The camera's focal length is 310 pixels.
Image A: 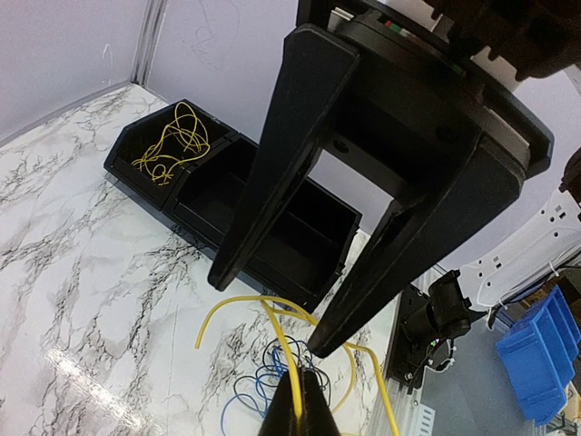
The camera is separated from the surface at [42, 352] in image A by 0.229 meters.
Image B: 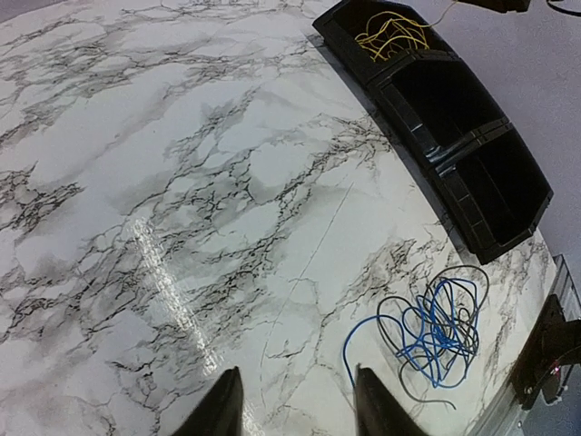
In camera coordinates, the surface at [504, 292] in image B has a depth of 0.324 meters.
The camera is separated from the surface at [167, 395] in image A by 0.273 meters.
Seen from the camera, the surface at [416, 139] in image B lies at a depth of 0.307 meters.
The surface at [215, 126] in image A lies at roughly 0.474 meters from the camera.
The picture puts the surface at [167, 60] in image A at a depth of 0.580 meters.
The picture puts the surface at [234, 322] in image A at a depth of 0.364 meters.
